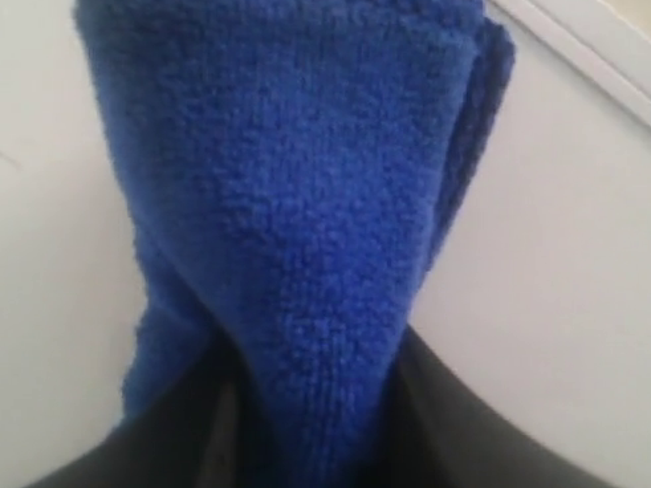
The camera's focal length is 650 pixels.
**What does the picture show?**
A close-up of a fuzzy blue cloth pinched between dark gripper fingers, in front of a plain whitish surface.

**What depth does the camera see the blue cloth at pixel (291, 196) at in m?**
0.087

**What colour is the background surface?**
Whitish, pale grey

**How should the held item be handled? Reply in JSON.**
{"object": "cloth", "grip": "pinch the gathered fabric firmly", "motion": "move smoothly and avoid snagging", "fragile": false}

